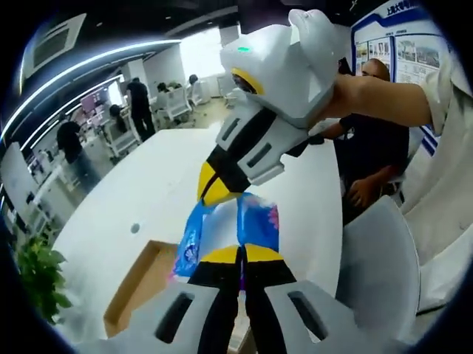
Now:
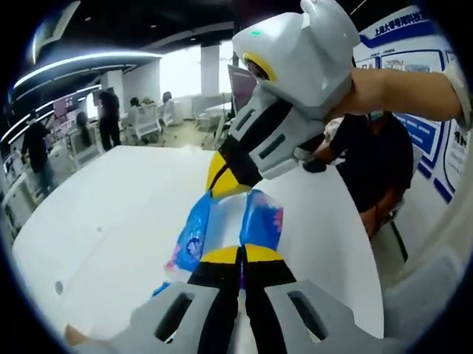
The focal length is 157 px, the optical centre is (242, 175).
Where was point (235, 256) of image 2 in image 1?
on the gripper
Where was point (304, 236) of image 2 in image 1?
[294, 182]
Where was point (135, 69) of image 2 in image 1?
[156, 55]
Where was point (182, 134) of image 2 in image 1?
[212, 111]
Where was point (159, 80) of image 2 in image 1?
[181, 62]
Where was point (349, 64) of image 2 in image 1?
moved
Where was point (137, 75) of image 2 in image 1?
[159, 61]
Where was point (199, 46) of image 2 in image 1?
[217, 28]
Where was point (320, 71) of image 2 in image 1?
moved
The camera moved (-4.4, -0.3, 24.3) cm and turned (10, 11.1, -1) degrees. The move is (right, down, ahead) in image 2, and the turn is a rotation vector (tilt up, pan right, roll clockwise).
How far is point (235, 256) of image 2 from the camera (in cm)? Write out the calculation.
Match in image 1: it moves with the camera, so can't triangulate
Depth by eye ≈ 8.9 cm
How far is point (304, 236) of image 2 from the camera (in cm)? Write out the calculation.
Match in image 1: (294, 182)
Lens distortion: too large to triangulate
Depth by eye ≈ 26.8 cm
